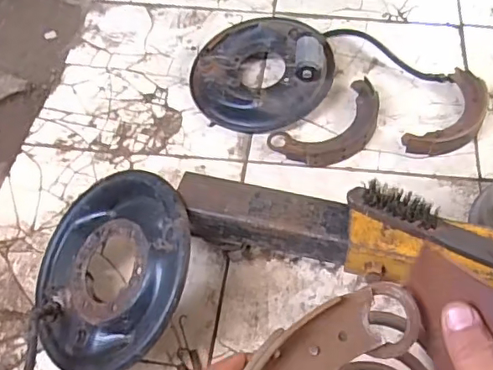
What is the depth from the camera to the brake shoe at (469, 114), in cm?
96.3
